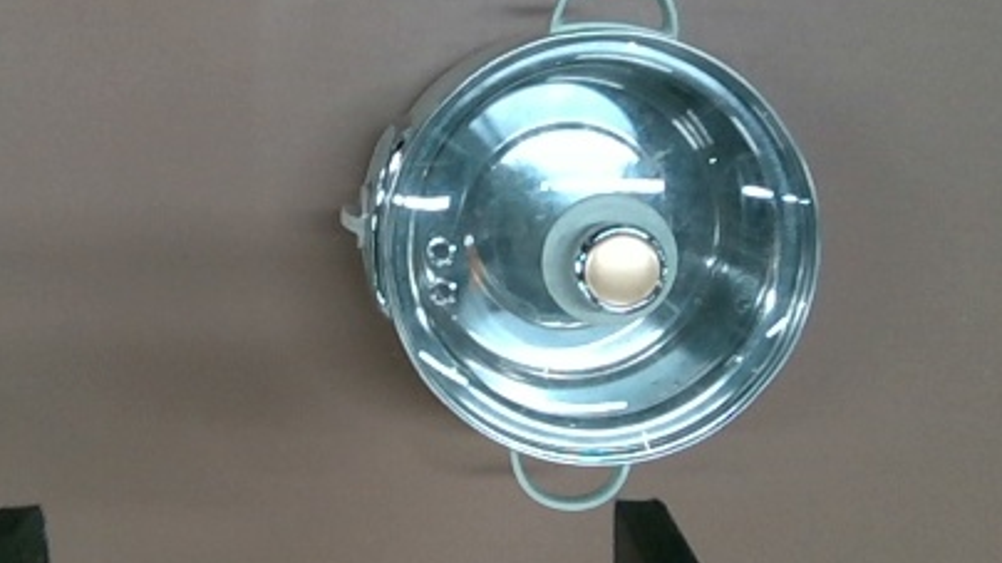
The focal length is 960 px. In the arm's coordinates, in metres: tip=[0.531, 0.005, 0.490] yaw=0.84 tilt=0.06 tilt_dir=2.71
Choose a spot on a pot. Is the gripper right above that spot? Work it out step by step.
Pot: pixel (584, 221)
Where the gripper would land: (381, 236)
Gap right in the image: about 0.105 m
Gap up in the image: about 0.013 m
Image right, in the arm's axes = (cos(yaw), sin(yaw)) = (cos(0.84), sin(0.84)) = (0.667, 0.745)
Image up, in the arm's axes = (-sin(yaw), cos(yaw)) = (-0.745, 0.667)
Move = gap right * image right + gap up * image up = 0.105 * (0.667, 0.745) + 0.013 * (-0.745, 0.667) = (0.060, 0.087) m
Target = tip + move = (0.531, 0.005) + (0.060, 0.087) = (0.591, 0.092) m
Length of the move = sqrt(0.060^2 + 0.087^2) = 0.106 m
Lined up (within 0.02 m)? 0.106 >= 0.02, so no
